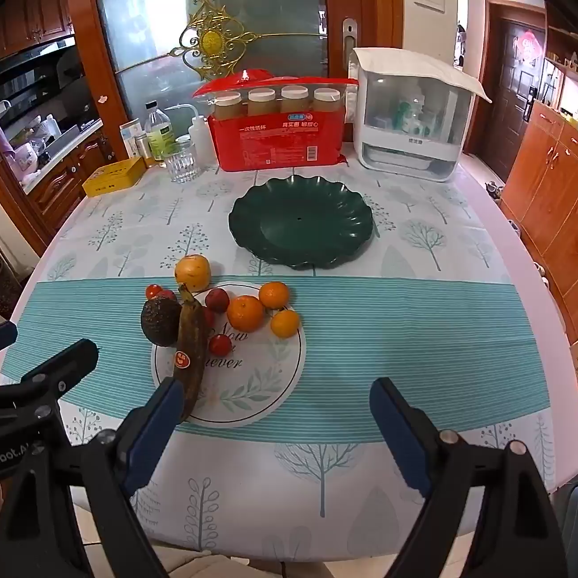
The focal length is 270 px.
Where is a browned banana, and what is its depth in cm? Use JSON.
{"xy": [190, 358], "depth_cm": 29.7}
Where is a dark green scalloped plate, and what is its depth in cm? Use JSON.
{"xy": [296, 221], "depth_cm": 45.4}
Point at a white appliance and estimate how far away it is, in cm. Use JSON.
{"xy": [412, 107], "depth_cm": 41.1}
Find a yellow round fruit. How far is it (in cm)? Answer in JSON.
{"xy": [192, 270], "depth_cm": 35.5}
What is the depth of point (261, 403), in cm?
29.9
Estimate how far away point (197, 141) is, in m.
0.576
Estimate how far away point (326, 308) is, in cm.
36.3
